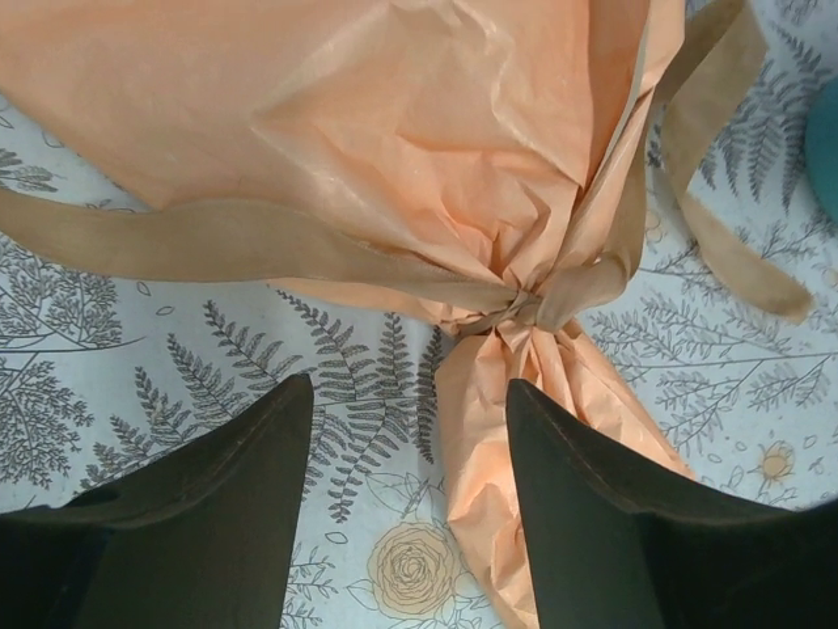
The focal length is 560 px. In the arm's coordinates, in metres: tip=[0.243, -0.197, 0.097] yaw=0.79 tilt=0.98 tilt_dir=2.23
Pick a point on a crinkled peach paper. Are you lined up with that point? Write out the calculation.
Crinkled peach paper: at (431, 121)
Spot straight below the gripper: (371, 384)
Gap right in the image ≈ 0.010 m
Gap up in the image ≈ 0.086 m
Image right, in the arm's axes = (cos(yaw), sin(yaw)) = (cos(0.79), sin(0.79)) = (0.704, 0.710)
Image up, in the arm's axes = (-sin(yaw), cos(yaw)) = (-0.710, 0.704)
Move = gap right * image right + gap up * image up = 0.010 * (0.704, 0.710) + 0.086 * (-0.710, 0.704) = (-0.054, 0.068) m
New position = tip + move = (0.243, -0.197) + (-0.054, 0.068) = (0.189, -0.129) m
Length of the move = sqrt((-0.054)^2 + 0.068^2) = 0.087 m
Lined up (within 0.02 m)? 0.087 >= 0.02, so no
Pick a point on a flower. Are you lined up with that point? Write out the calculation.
Flower: at (415, 562)
Spot straight below the gripper: (371, 384)
Gap right in the image ≈ 0.020 m
Gap up in the image ≈ -0.074 m
Image right, in the arm's axes = (cos(yaw), sin(yaw)) = (cos(0.79), sin(0.79)) = (0.704, 0.710)
Image up, in the arm's axes = (-sin(yaw), cos(yaw)) = (-0.710, 0.704)
Move = gap right * image right + gap up * image up = 0.020 * (0.704, 0.710) + (-0.074) * (-0.710, 0.704) = (0.067, -0.038) m
New position = tip + move = (0.243, -0.197) + (0.067, -0.038) = (0.310, -0.235) m
Length of the move = sqrt(0.067^2 + (-0.038)^2) = 0.077 m
Lined up (within 0.02 m)? 0.077 >= 0.02, so no
